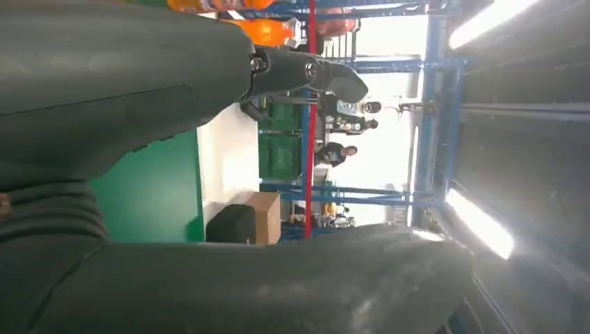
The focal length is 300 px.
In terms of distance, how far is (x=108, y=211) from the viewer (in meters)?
0.528

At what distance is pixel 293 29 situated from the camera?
693mm
